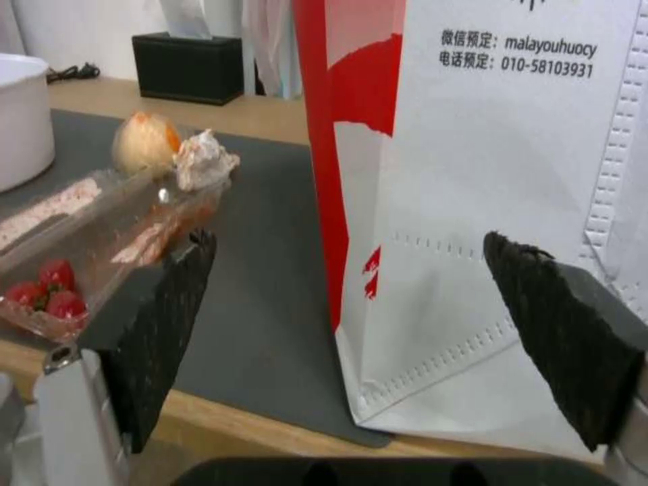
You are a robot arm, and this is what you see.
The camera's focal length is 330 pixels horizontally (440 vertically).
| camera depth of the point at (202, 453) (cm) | 20.6 |
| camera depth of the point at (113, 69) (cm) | 86.9 |
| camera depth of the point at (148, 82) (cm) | 72.6 |
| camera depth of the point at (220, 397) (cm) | 21.8 |
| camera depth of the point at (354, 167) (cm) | 16.8 |
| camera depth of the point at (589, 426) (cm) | 8.1 |
